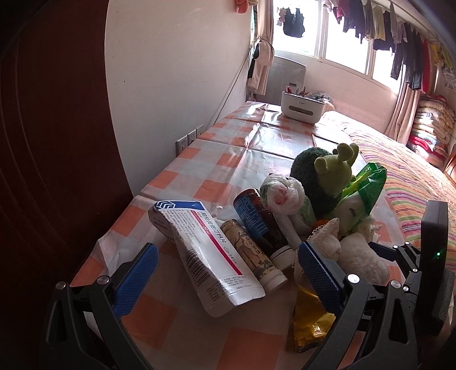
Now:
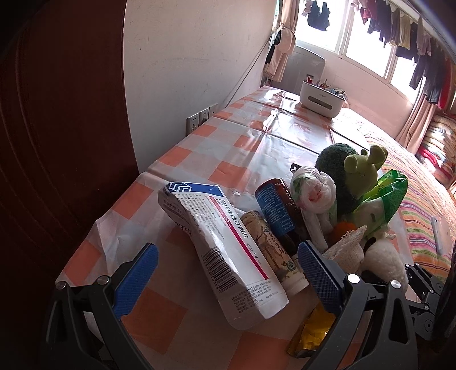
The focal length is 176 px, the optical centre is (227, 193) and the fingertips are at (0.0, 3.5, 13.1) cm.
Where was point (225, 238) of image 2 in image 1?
[203, 243]
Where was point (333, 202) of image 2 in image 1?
[303, 203]
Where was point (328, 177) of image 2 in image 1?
[295, 180]
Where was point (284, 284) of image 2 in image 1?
[262, 280]
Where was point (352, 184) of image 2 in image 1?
[326, 184]
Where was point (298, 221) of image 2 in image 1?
[272, 224]
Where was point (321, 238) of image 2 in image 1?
[296, 236]
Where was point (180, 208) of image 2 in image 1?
[165, 221]
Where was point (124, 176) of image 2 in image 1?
[121, 200]
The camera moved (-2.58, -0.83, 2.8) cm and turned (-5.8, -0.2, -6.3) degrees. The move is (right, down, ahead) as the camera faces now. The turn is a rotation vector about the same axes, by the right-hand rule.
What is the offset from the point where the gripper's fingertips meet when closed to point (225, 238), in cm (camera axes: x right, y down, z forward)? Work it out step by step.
In image 1: (203, 243)
Lens distortion: too large to triangulate
Depth by eye ≈ 13.4 cm
Right of the camera ≈ -0.2 cm
Down from the camera ≈ 3.6 cm
From the fingertips = (right, down, depth) - fingertips = (-0.2, 3.6, 13.4) - (0.0, 3.5, 13.1) = (-0.2, 0.1, 0.3) cm
Between the fingers? yes
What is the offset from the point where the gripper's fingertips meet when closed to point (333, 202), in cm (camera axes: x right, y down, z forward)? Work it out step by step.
In image 1: (303, 203)
Lens distortion: too large to triangulate
Depth by eye ≈ 16.5 cm
Right of the camera ≈ 11.4 cm
Down from the camera ≈ 1.0 cm
From the fingertips = (right, down, depth) - fingertips = (11.4, 1.0, 16.5) - (0.0, 3.5, 13.1) = (11.4, -2.5, 3.4) cm
Between the fingers? no
